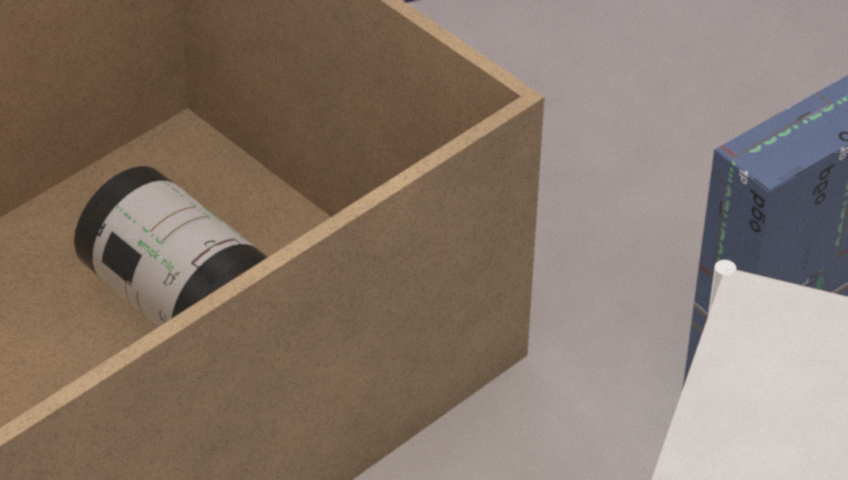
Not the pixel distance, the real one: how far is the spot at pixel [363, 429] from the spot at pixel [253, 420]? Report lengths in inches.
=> 3.4
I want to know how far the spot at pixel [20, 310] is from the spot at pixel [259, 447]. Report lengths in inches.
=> 8.0
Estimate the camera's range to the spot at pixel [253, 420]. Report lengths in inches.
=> 42.7
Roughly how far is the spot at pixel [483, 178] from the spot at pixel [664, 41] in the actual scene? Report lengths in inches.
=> 12.7
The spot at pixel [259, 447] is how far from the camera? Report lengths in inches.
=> 43.3
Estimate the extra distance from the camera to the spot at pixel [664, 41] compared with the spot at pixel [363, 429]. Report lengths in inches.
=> 9.8
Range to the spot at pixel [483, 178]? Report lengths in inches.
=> 43.9
